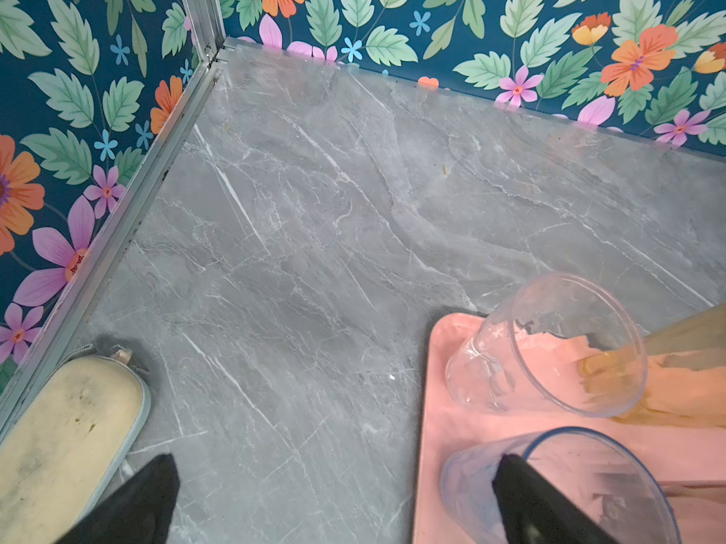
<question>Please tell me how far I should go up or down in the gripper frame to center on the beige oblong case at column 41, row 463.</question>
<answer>11.9 centimeters down.</answer>
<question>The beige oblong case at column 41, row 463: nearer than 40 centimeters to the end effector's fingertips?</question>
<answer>Yes.</answer>
